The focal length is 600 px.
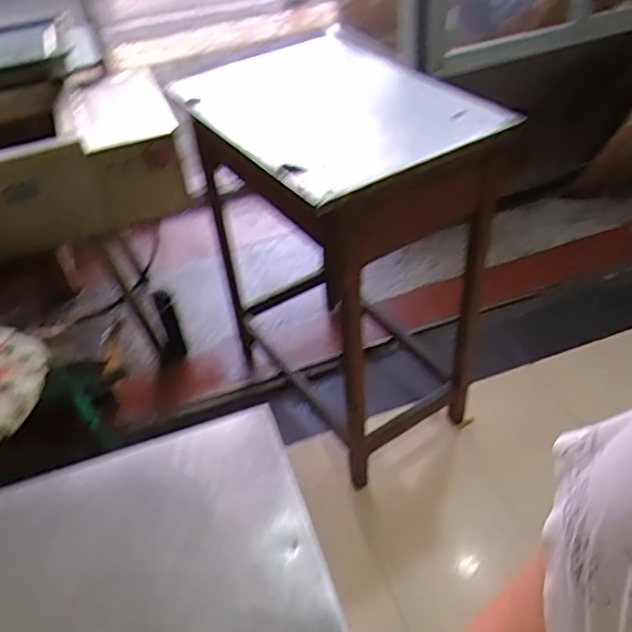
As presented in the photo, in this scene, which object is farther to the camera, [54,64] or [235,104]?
[54,64]

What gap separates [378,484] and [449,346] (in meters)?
0.499

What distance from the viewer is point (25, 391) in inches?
43.97

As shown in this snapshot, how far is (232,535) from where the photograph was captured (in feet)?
2.212

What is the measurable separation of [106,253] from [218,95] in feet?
2.410

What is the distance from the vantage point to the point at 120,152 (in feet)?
4.620

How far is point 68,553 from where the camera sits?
700mm

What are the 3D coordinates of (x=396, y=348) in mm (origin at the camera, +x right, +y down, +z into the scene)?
(224, 89, 1661)

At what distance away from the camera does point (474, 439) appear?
4.898 feet

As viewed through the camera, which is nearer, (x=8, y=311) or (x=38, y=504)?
(x=38, y=504)

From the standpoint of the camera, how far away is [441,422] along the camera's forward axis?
1488mm

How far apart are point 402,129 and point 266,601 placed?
2.972 ft

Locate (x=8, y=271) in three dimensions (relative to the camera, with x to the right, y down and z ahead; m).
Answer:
(-0.944, -0.138, 1.842)

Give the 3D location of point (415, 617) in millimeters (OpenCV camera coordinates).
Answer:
(211, 640, 1273)

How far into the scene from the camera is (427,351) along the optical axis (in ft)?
5.449

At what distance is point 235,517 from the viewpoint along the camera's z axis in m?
0.690

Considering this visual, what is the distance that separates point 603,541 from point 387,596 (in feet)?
3.751

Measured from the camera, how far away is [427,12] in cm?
157.2

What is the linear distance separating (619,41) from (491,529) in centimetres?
127.2

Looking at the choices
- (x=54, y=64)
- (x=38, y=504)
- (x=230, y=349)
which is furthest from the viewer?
(x=230, y=349)

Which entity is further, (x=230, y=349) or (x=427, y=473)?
(x=230, y=349)

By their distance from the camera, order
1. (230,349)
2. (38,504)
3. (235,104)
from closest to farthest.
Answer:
(38,504) < (235,104) < (230,349)

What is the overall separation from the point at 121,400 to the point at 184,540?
0.990m
